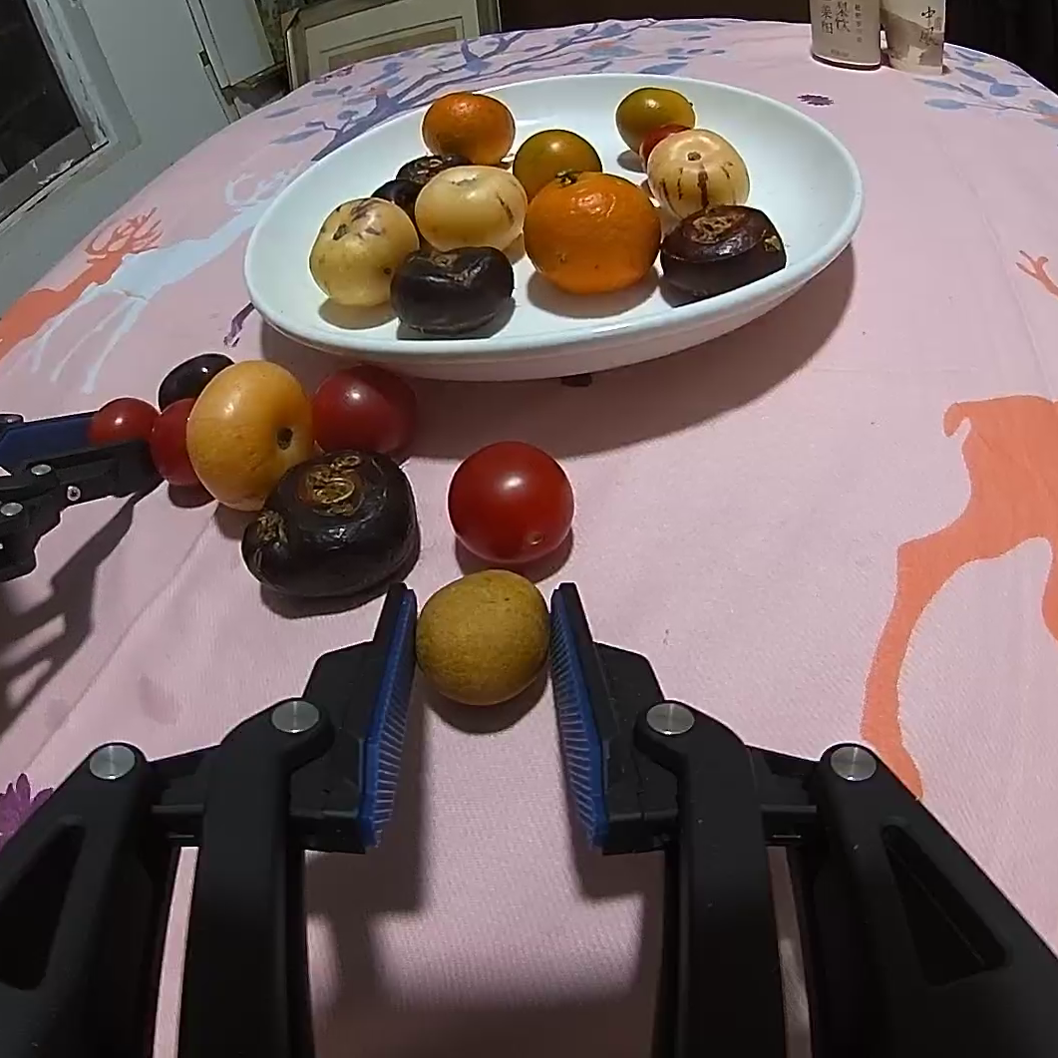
If a reach ended at the paper cup instead of the brown-yellow round fruit seen at (483, 629), which way must the arm go to fix it, right or left? -> left
If the image centre were the origin and the x-axis pointed left, would the paper cup's x value be negative or positive? -> negative
If pixels are streamed from the bottom row upward, does the red tomato seen at (511, 499) arrive after the paper cup? -> no
Rotating the picture 90 degrees counterclockwise, which would sit farther right, the brown-yellow round fruit seen at (483, 629) or the paper cup? -> the brown-yellow round fruit
In a depth visualization where nearer surfaces are drawn brighter, which would appear brighter, the red tomato seen at (511, 499) or the paper cup? -> the red tomato
